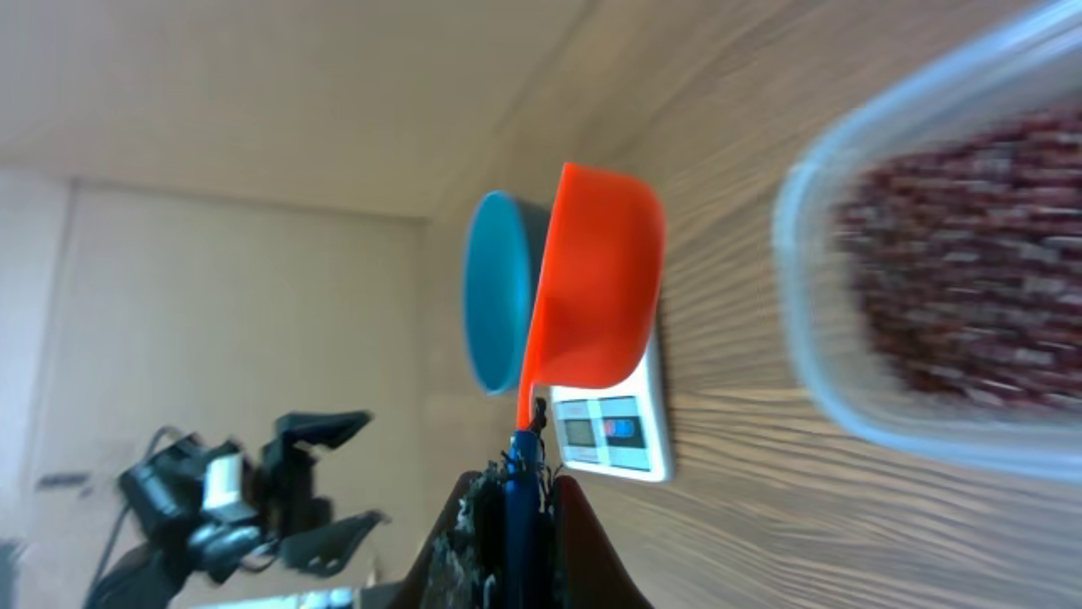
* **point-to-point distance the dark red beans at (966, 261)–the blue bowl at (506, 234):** 374 mm
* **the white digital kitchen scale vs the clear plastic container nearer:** the clear plastic container
